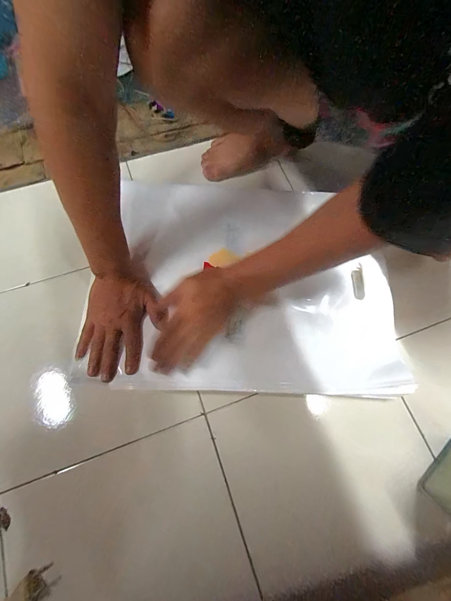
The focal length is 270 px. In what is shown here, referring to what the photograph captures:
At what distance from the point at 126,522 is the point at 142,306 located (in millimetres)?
303

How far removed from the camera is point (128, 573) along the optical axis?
346 mm

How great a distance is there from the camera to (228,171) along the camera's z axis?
538 millimetres

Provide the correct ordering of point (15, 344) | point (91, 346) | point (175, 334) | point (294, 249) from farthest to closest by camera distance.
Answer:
1. point (15, 344)
2. point (91, 346)
3. point (175, 334)
4. point (294, 249)

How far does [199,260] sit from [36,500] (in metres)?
0.423

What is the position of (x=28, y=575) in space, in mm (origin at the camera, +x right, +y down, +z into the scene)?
(-246, 343, 331)

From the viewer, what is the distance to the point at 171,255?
0.468 metres

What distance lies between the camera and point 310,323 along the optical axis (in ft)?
1.396

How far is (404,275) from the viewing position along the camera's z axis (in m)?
0.520

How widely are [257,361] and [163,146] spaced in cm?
47.5

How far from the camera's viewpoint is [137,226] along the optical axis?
1.536 feet

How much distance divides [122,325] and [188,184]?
30.3 centimetres

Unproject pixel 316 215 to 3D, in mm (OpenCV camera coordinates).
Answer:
(106, -100, 311)

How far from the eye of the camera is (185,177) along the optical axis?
0.533m

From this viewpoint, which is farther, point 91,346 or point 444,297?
point 444,297

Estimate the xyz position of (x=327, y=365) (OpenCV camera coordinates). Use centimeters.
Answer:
(15.7, 10.1, 40.9)

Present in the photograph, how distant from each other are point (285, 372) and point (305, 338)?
0.209 feet

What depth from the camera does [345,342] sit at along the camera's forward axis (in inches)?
16.42

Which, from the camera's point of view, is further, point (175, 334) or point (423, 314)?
point (423, 314)

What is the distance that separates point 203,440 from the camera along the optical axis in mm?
403

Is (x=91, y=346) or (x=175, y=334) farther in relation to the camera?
(x=91, y=346)

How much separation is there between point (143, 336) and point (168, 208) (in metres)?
0.246

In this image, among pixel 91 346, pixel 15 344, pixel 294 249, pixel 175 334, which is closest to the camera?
pixel 294 249
